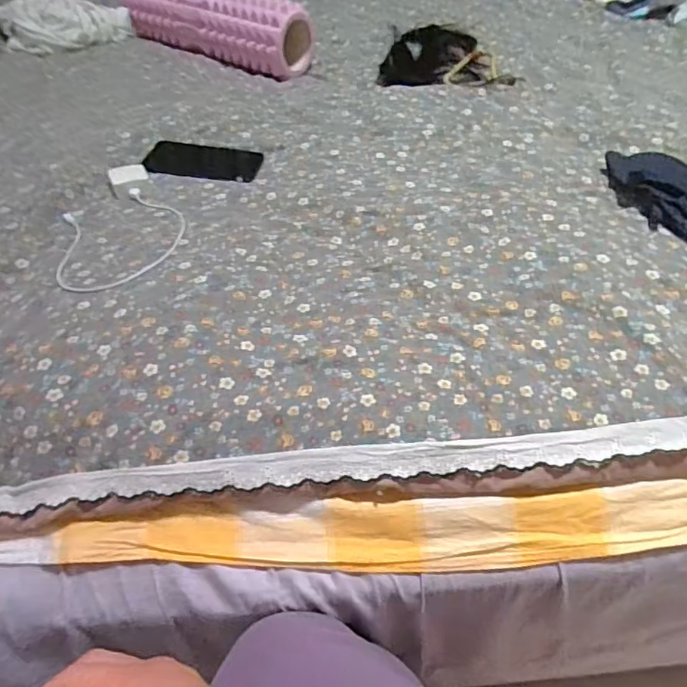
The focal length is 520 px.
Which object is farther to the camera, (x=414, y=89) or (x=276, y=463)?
(x=414, y=89)

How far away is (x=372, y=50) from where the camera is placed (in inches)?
41.28

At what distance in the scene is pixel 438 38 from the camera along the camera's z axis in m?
1.03

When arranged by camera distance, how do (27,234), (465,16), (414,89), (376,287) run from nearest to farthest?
(376,287) → (27,234) → (414,89) → (465,16)

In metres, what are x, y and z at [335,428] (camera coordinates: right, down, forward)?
(-0.007, 0.072, 0.442)

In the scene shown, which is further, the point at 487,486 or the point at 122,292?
the point at 122,292

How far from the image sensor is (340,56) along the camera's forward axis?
105.1cm

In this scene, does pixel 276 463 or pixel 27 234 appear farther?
pixel 27 234

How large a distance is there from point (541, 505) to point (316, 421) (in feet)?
0.67

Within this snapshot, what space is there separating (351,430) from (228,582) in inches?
6.31

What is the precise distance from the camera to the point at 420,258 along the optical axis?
57.2 centimetres

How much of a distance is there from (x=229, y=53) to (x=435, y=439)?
3.068 feet

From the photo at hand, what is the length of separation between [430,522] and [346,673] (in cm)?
13.4

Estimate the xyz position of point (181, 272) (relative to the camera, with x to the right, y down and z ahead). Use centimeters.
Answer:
(-16.9, -7.4, 54.4)

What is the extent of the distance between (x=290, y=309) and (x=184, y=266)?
127 mm

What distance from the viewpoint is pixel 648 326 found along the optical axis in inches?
19.11

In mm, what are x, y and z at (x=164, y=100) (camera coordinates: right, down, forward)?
(-305, -414, 891)

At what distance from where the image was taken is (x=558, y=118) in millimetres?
784

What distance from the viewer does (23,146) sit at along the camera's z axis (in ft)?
2.54

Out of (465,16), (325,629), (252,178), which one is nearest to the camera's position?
(325,629)

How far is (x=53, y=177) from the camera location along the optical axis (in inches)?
28.32

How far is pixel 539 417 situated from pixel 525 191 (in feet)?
1.06

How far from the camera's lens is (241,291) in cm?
53.5
